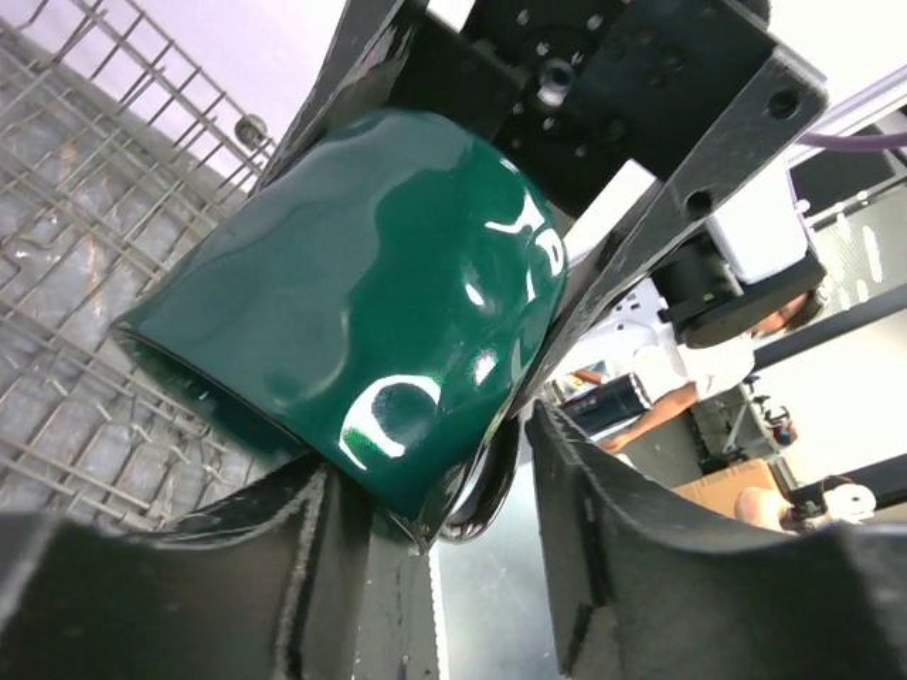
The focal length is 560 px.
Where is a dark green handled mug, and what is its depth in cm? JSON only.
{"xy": [363, 315], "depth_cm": 10.6}
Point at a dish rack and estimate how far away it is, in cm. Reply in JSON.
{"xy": [108, 199], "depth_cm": 48.2}
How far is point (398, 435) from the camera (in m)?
0.106
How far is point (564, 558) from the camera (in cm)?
10.0
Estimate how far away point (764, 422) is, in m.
4.271
